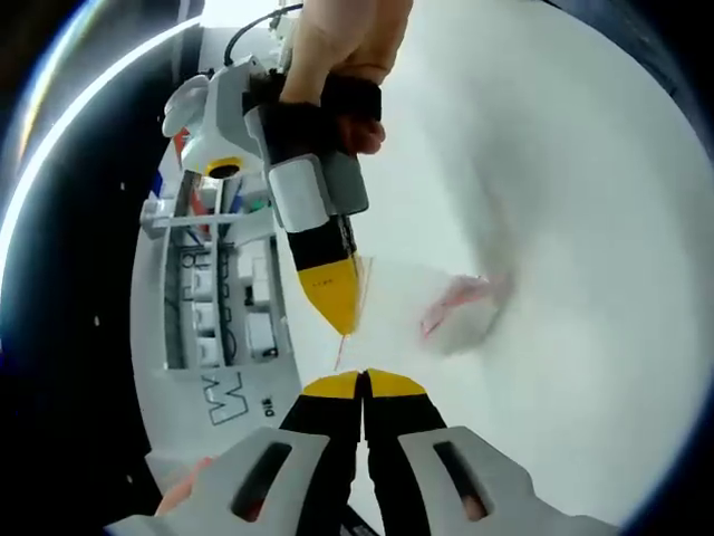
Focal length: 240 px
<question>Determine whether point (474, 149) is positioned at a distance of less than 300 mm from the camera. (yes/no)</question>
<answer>yes</answer>
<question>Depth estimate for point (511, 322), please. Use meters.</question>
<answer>0.152 m</answer>
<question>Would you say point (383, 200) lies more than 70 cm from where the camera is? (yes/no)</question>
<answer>no</answer>
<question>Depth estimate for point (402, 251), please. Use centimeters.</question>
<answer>27.1 cm</answer>
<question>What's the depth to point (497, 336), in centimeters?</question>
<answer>16.4 cm</answer>
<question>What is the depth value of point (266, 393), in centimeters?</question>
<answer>221.5 cm</answer>
